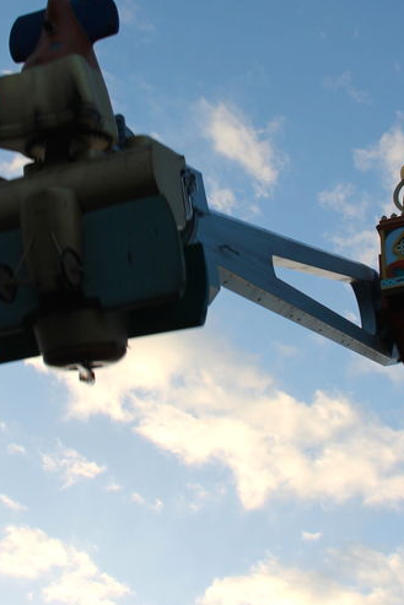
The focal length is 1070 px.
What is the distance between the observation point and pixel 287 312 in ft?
57.1

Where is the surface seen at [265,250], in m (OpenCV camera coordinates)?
(0.98, -0.80, 16.41)

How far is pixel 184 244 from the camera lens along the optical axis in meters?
2.20

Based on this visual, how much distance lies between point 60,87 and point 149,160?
304 mm

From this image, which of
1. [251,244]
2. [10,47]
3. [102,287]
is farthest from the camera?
[251,244]

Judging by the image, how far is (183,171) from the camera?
7.36ft

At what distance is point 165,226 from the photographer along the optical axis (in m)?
1.97

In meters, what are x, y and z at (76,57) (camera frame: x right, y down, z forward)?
(-0.27, -0.52, 2.26)

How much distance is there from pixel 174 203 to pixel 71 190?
0.21m

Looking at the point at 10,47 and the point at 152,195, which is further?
the point at 10,47

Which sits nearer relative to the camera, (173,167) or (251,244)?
(173,167)

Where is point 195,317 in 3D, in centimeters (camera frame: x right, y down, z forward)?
(-1, 3, 215)

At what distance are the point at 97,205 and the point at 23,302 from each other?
0.74 feet

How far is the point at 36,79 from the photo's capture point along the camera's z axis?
221cm

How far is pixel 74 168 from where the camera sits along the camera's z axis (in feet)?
6.85

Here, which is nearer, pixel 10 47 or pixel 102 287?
pixel 102 287

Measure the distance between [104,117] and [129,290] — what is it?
468 mm

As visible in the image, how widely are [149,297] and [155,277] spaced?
4cm

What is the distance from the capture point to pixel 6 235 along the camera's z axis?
82.6 inches

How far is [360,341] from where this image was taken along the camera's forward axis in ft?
65.1

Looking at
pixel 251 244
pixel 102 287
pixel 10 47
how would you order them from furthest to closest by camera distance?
pixel 251 244
pixel 10 47
pixel 102 287

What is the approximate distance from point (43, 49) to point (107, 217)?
22.7 inches

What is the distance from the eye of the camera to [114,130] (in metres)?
2.27
